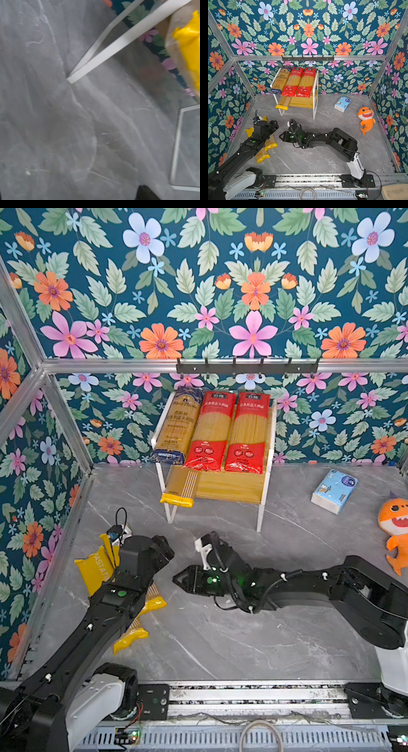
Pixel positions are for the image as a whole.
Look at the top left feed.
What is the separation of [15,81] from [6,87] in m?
0.01

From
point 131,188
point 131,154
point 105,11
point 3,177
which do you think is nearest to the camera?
point 3,177

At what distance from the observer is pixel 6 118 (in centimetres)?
20.0

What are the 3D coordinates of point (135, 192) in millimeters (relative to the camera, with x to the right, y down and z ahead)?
(55, 146, 311)

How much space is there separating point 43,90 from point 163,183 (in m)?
0.29

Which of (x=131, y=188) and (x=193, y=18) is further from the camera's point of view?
(x=131, y=188)

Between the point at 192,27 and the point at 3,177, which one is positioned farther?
the point at 3,177

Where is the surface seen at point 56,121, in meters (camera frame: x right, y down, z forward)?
(-0.065, 0.030, 0.247)

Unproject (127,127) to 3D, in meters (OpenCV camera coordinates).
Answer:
(0.048, 0.050, 0.347)

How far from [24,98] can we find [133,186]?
0.745 ft

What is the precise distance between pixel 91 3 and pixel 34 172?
0.35m

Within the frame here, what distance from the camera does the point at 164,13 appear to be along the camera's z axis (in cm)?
17.1

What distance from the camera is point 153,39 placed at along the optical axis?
524 millimetres

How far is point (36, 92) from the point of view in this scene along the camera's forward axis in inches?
9.40

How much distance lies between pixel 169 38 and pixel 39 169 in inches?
7.57

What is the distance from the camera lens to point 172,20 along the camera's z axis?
0.16m

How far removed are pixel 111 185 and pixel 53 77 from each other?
182 mm

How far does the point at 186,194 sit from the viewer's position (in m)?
0.41

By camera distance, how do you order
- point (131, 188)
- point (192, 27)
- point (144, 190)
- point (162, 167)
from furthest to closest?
point (162, 167) → point (131, 188) → point (192, 27) → point (144, 190)

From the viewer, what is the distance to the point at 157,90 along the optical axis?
467mm

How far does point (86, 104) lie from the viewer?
11.65 inches

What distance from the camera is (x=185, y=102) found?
1.802 feet

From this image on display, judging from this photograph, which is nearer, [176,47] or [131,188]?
[176,47]
